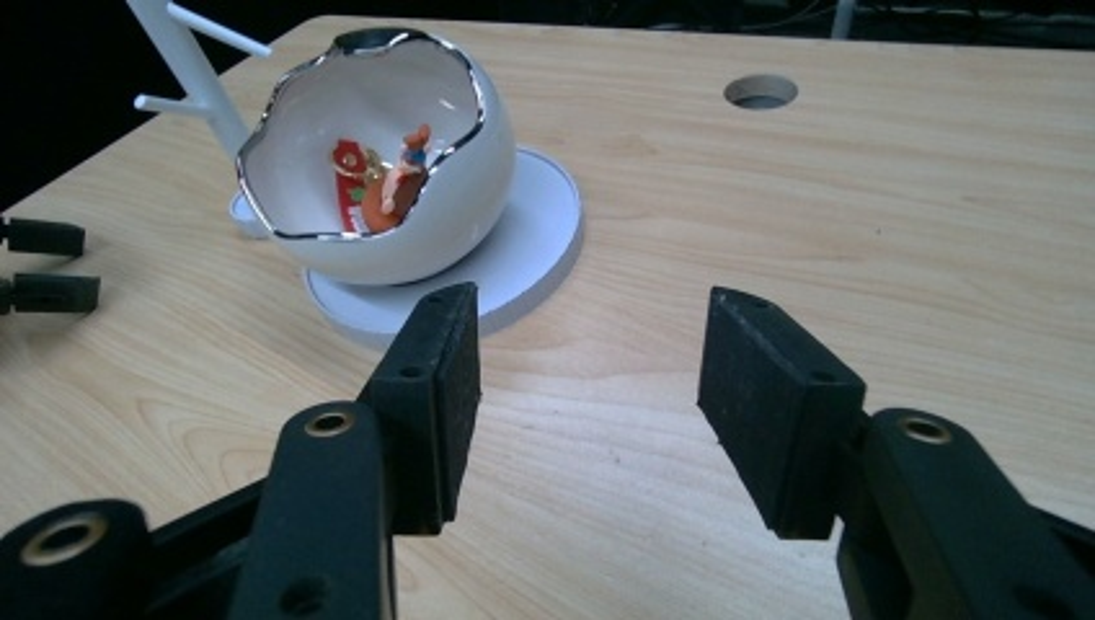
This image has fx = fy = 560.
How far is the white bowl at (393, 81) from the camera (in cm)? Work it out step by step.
Real size ≈ 13.3 cm
Edges: (313, 61), (454, 262)
Size in the image = sqrt((454 - 313)^2 + (262 - 61)^2) = 246 px
Depth = focal length * real size / size in the image = 560 * 13.3 / 246 = 30.3 cm
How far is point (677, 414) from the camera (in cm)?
24.2
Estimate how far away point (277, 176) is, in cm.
29.8
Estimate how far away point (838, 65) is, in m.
0.403
